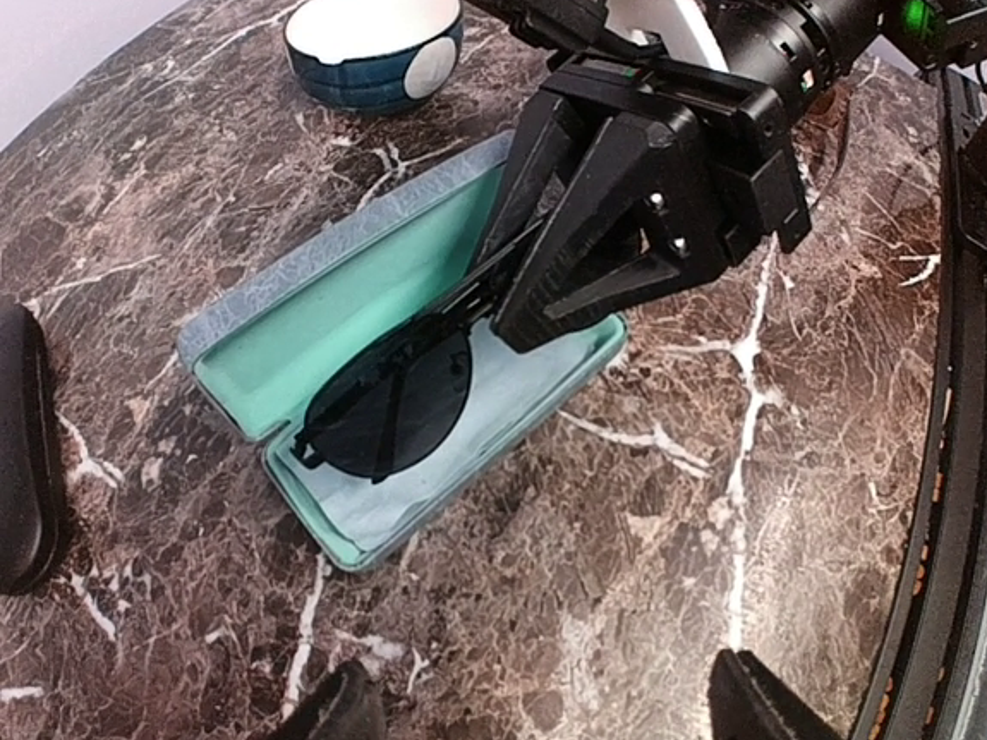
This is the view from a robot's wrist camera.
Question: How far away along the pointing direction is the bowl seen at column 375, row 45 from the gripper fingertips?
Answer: 27.1 centimetres

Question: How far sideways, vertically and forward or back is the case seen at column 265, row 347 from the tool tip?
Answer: 9.9 centimetres left, 1.6 centimetres up, 11.9 centimetres forward

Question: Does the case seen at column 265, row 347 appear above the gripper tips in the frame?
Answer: yes

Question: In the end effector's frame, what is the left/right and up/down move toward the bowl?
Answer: 9.3 centimetres left, 13.9 centimetres up

